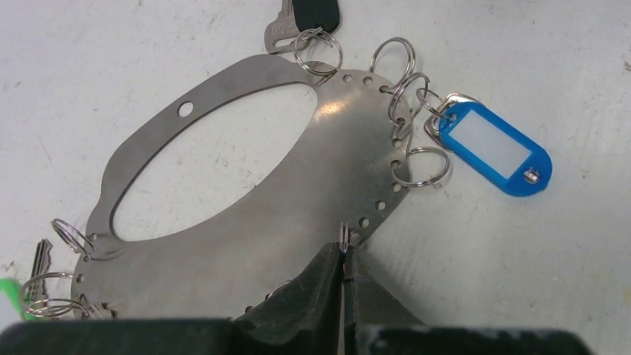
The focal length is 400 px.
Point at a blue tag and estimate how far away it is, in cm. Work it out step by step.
Pixel: (508, 157)
Edges: (444, 112), (546, 186)
Apparent size = √((546 - 444)² + (186 - 112)²) = 126 px
Actual size ≈ 4.9 cm
Distance = focal length · actual size / apparent size = 400 · 4.9 / 126 = 15.6 cm
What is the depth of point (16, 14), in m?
0.243
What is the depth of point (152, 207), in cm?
18.1
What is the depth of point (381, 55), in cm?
17.9
